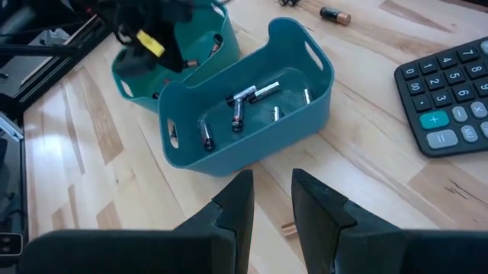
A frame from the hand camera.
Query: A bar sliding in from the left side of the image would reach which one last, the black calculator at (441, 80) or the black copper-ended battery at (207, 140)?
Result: The black calculator
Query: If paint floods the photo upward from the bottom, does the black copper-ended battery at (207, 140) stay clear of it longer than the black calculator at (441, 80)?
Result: No
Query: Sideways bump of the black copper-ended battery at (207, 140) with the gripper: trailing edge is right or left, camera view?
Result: Right
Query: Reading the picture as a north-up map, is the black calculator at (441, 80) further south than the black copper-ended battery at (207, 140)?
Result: No
